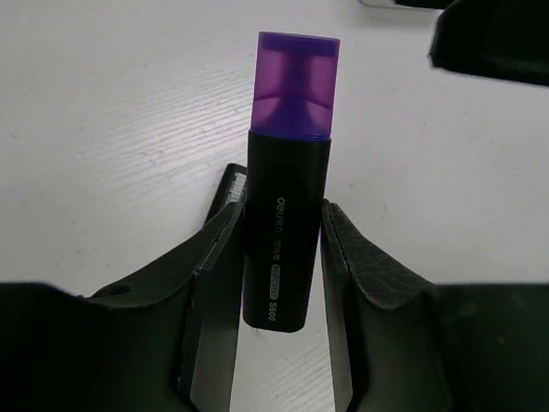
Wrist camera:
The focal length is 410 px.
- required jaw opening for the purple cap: 1 inch.
